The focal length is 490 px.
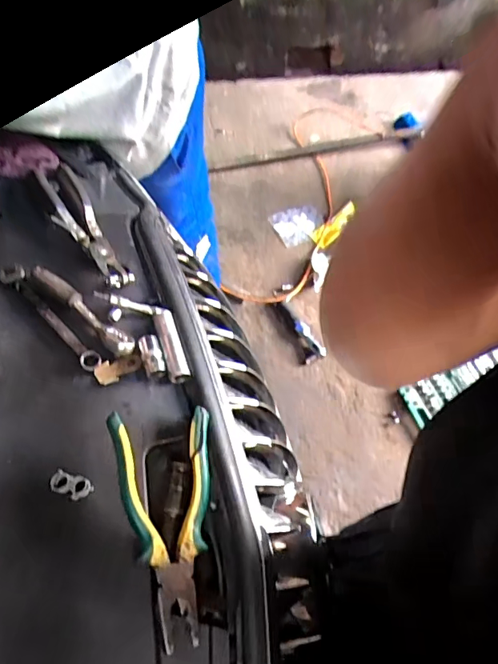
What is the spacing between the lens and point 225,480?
0.460 meters

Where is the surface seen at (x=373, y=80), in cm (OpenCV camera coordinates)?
(49.7, -100.6, 195.1)

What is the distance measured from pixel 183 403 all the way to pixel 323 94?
216.7cm

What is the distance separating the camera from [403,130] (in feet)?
6.700

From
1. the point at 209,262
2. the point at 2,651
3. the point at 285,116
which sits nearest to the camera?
the point at 2,651

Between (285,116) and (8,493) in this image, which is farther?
(285,116)

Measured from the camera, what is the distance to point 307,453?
4.476ft

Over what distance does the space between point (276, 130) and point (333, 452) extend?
130.0 cm

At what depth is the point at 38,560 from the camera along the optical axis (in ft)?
1.398

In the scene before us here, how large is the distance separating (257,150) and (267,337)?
0.913m

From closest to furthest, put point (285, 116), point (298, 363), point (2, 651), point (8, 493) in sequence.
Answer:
point (2, 651), point (8, 493), point (298, 363), point (285, 116)

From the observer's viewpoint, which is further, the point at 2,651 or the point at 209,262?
the point at 209,262

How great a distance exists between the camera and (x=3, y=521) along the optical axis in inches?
17.05

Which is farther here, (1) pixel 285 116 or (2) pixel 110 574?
(1) pixel 285 116

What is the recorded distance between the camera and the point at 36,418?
466 mm

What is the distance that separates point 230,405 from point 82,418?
15.1 centimetres

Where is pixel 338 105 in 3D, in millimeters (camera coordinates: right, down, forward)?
(377, -958, 2061)

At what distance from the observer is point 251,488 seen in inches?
18.61

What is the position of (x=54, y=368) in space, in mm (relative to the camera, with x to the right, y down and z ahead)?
(-194, 36, 487)

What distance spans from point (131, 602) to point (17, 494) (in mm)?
142

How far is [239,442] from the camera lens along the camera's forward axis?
0.495 m

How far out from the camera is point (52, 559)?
1.406 feet

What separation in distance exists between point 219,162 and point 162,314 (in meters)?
1.587
